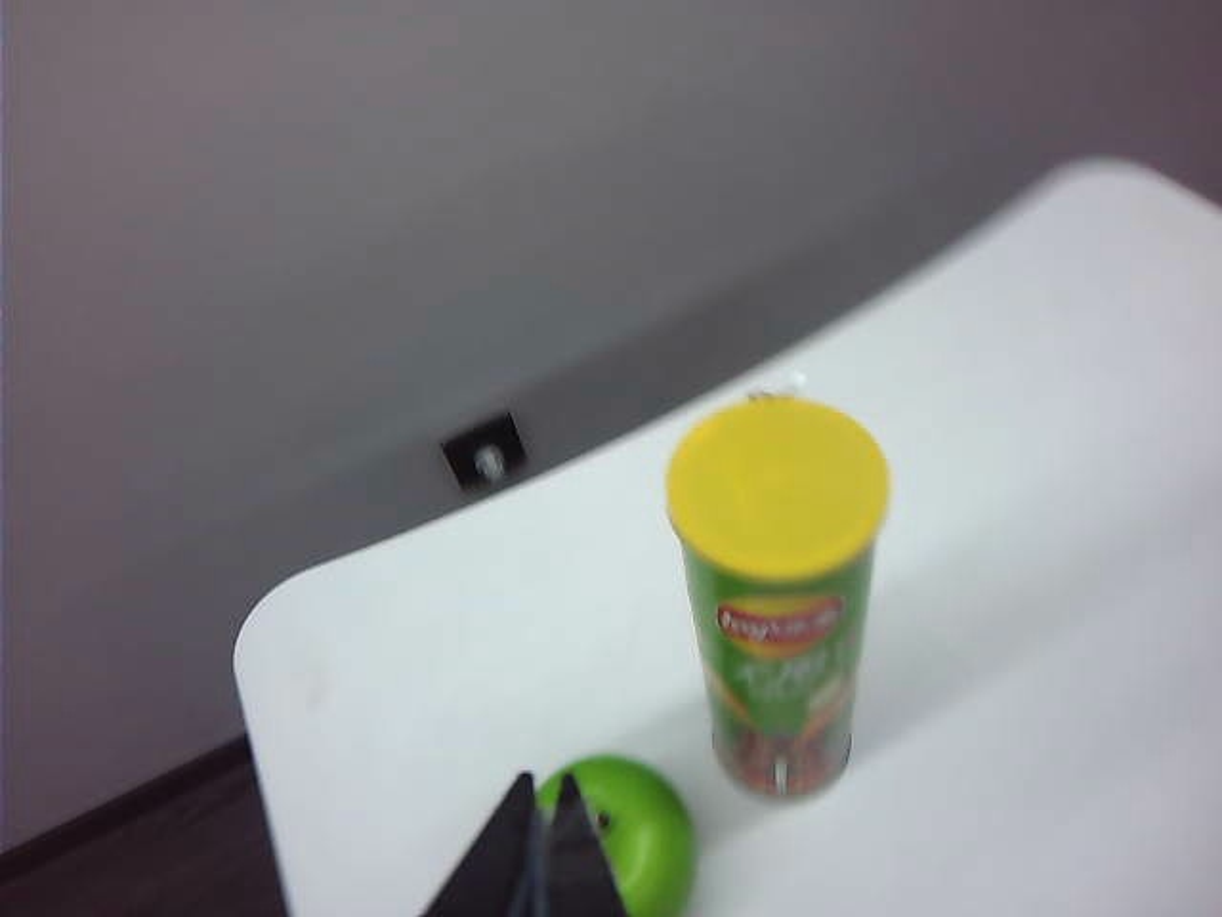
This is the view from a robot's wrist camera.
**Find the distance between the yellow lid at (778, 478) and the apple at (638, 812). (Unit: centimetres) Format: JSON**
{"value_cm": 16.5}

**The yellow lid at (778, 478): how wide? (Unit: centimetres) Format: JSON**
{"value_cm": 7.0}

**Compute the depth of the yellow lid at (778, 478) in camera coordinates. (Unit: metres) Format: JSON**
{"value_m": 0.283}

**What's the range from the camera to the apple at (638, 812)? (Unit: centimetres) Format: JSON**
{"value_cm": 35.9}

